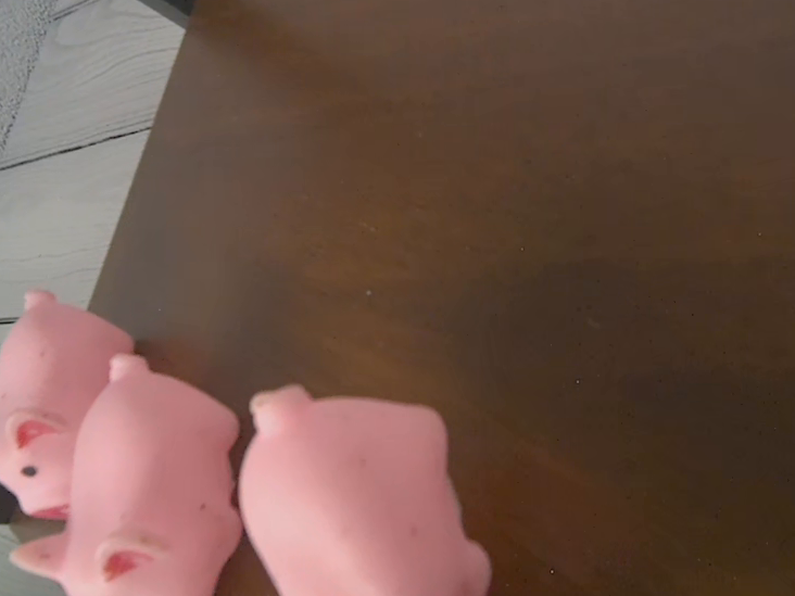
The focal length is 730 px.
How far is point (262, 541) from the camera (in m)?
0.095
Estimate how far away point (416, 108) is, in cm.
14.9
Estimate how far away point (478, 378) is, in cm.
12.1
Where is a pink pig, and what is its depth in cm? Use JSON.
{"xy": [382, 493], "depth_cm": 9.2}
